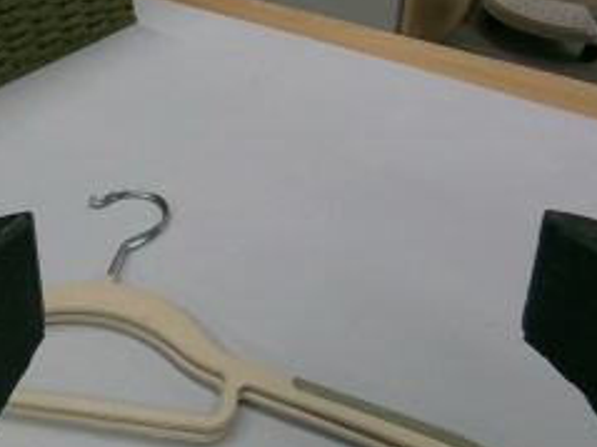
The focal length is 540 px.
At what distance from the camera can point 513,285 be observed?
0.968 ft

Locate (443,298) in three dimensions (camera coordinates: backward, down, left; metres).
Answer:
(-0.286, 0.037, -0.072)

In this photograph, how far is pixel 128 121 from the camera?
1.303ft

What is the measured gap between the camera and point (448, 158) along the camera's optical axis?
1.223ft

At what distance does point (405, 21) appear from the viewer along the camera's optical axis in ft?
4.986

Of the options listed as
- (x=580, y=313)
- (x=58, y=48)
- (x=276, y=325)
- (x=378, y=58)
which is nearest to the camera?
(x=580, y=313)

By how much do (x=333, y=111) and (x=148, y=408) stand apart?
263mm

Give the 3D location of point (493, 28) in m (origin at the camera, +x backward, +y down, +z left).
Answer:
(-1.900, -0.664, -0.654)

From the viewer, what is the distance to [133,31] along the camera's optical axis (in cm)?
51.1

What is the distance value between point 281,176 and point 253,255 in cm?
7.3

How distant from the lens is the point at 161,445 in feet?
0.728

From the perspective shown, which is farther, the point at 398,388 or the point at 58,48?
the point at 58,48

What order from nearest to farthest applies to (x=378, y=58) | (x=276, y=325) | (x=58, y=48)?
1. (x=276, y=325)
2. (x=58, y=48)
3. (x=378, y=58)

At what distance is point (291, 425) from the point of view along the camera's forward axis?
232mm

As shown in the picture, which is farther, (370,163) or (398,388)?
(370,163)

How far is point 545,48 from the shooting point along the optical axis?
1.790 m

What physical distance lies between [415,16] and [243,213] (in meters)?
1.393

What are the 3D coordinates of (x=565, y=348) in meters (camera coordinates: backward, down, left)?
(-0.093, 0.020, -0.042)

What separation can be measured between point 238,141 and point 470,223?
0.162 meters

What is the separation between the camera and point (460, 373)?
25.5cm

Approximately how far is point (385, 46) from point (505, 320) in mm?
333

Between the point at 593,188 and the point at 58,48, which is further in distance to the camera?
the point at 58,48

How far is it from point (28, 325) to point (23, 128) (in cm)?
35.6
